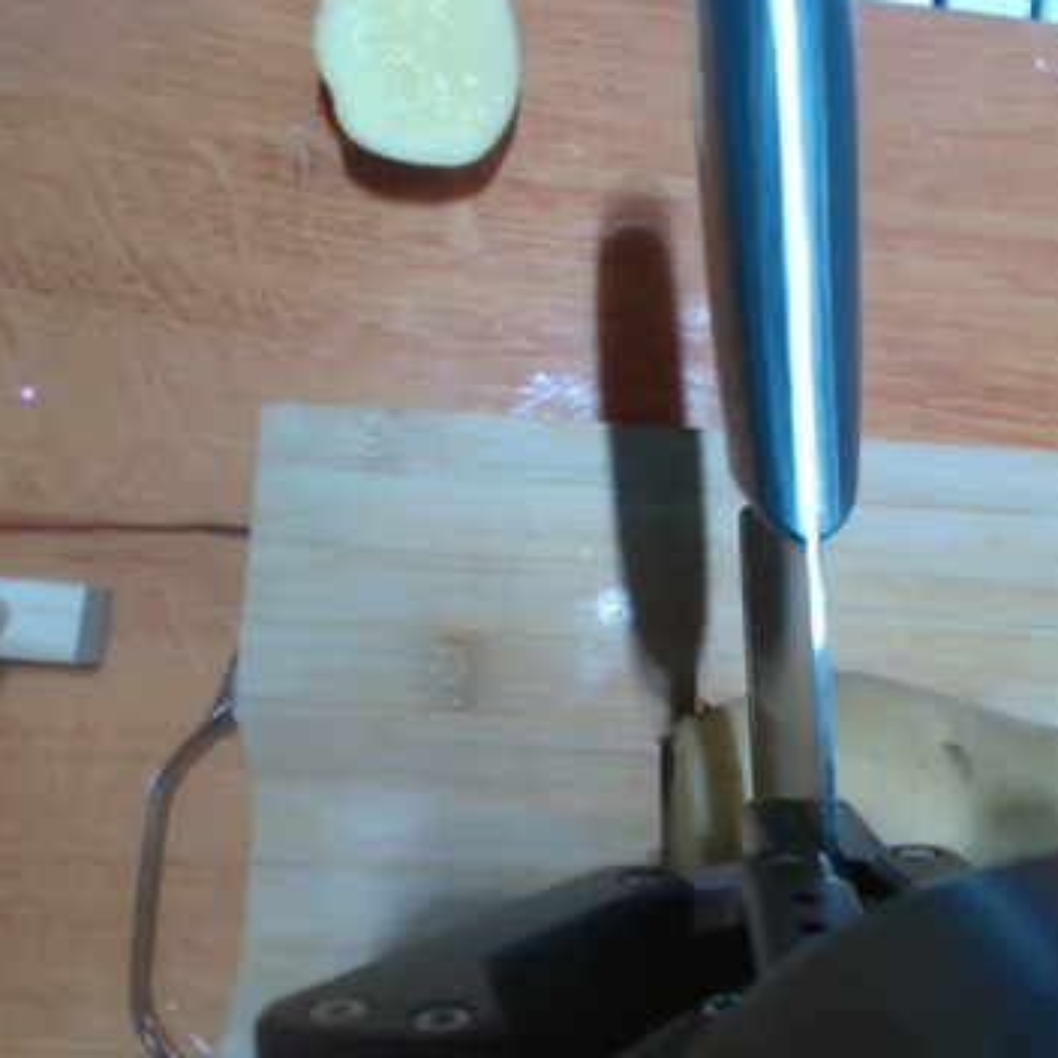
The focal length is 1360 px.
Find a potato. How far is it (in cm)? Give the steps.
Position in the image: (419, 61)
Edges: (323, 72), (518, 72)
Span in the image = 518 - 323 = 195 px
Actual span: about 5.0 cm
Depth = focal length * actual span / span in the image = 1360 * 5.0 / 195 = 34.9 cm
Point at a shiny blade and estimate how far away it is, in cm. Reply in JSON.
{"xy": [785, 638], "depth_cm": 18.7}
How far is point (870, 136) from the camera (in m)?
0.369
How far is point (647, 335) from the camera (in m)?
0.360
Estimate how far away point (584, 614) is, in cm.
33.3
